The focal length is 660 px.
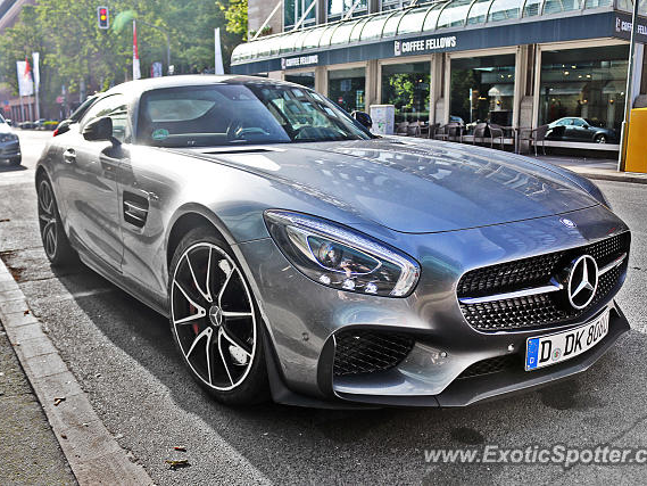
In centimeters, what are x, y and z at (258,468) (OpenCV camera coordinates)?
(-24, 82, 240)

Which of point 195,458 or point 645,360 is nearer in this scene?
point 195,458

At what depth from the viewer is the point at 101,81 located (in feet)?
189

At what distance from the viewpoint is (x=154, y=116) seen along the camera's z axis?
3908 millimetres

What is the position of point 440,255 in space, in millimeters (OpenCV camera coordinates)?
(418, 45, 2348)

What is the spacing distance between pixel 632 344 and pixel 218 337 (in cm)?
220

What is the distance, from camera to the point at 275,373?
2521 mm

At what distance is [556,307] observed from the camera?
2.56 meters

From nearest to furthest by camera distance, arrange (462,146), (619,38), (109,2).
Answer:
(462,146), (619,38), (109,2)

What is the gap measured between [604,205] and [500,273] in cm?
103

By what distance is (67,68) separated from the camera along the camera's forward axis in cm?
5664

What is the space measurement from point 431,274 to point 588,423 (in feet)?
3.20

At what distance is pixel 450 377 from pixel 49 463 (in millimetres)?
1534

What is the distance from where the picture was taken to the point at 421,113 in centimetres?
2456

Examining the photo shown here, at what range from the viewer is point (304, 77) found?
30845 millimetres

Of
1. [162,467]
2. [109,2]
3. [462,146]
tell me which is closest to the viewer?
[162,467]

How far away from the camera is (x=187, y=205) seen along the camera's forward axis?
2.96 meters

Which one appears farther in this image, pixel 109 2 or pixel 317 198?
pixel 109 2

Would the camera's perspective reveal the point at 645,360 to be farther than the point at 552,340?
Yes

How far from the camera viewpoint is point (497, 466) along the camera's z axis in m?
2.36

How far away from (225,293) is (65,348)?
1421 mm

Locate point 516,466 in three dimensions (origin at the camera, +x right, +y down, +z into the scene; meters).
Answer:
(0.70, 0.80, 2.36)

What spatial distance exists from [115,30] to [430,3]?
36022 millimetres
